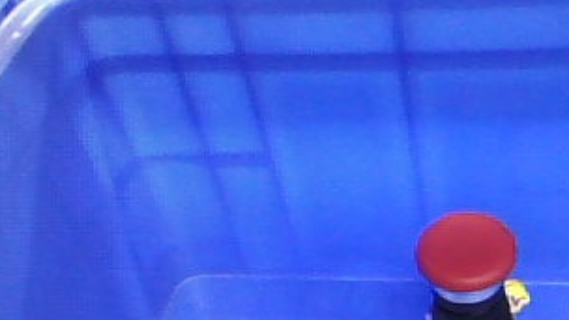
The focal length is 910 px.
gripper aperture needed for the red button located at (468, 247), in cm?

3.7 centimetres.

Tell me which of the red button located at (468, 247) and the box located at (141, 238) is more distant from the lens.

The box.

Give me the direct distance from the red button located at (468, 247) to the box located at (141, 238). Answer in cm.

15.9 centimetres.

